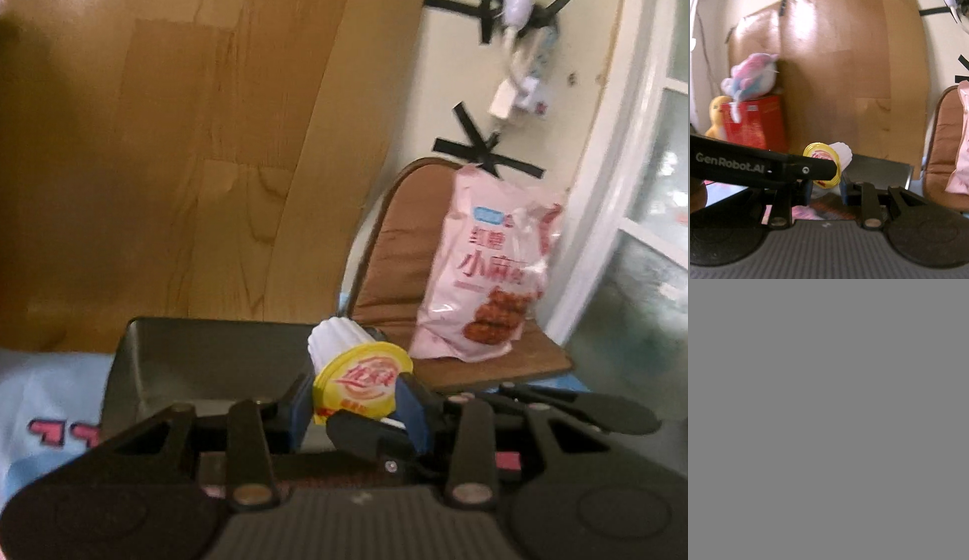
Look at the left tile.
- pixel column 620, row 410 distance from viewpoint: 5 inches
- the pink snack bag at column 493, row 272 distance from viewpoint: 16 inches
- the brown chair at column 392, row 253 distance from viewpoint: 17 inches
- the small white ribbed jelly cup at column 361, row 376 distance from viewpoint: 6 inches
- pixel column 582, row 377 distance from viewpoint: 22 inches
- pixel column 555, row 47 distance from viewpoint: 16 inches
